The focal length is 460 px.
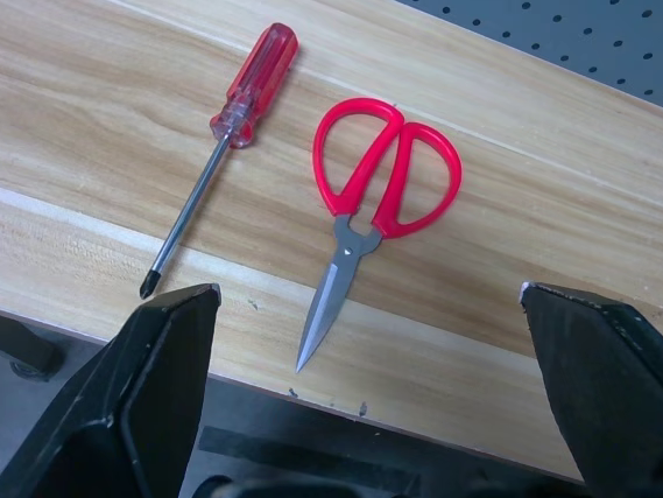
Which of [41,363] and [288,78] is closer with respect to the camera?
[288,78]

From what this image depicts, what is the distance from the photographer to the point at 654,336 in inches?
2.76

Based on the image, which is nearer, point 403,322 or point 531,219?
point 403,322

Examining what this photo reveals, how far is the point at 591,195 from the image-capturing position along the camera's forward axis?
0.294 meters

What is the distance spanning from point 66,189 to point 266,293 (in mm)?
107

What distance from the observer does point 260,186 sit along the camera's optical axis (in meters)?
0.244

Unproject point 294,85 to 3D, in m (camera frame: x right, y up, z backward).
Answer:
(-0.022, 0.097, -0.276)

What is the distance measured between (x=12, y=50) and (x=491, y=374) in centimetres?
29.9

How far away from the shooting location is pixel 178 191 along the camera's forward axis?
0.761 feet

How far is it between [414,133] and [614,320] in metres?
0.217

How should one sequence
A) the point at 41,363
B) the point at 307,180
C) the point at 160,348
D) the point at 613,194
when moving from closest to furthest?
the point at 160,348, the point at 307,180, the point at 613,194, the point at 41,363

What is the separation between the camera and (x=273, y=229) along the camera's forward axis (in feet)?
0.773

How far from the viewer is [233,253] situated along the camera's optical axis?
0.226 metres

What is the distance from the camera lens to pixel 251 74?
25.1 centimetres

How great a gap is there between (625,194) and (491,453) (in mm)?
199

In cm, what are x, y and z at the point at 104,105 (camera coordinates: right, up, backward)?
(-11.9, 7.5, -24.2)

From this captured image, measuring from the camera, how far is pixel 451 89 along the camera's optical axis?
0.993ft

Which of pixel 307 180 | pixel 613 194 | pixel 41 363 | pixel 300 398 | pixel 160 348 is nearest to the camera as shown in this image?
pixel 160 348

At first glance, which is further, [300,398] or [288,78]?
[288,78]

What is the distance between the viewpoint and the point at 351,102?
274mm

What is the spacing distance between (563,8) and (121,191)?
308mm

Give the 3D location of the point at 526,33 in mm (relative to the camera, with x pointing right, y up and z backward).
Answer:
(139, 155, -328)

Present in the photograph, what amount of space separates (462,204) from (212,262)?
5.68 inches
